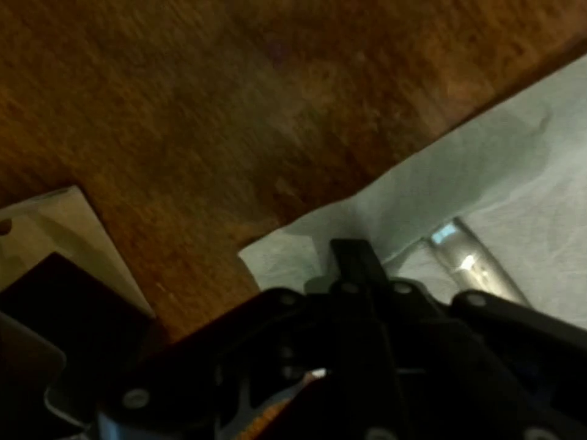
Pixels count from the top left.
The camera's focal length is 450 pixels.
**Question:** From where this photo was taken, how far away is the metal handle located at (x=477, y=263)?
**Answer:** 17.4 cm

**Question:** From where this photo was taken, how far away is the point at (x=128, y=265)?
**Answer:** 19.1 cm

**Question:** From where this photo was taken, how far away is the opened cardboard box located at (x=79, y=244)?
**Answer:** 18.6 cm

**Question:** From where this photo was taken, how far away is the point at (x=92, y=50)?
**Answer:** 15.9 cm

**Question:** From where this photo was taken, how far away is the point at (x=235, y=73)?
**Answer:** 15.9 cm

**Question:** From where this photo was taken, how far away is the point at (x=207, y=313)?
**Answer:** 19.8 cm

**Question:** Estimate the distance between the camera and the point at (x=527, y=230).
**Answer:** 17.2 cm

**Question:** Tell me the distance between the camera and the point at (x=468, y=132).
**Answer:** 16.1 cm

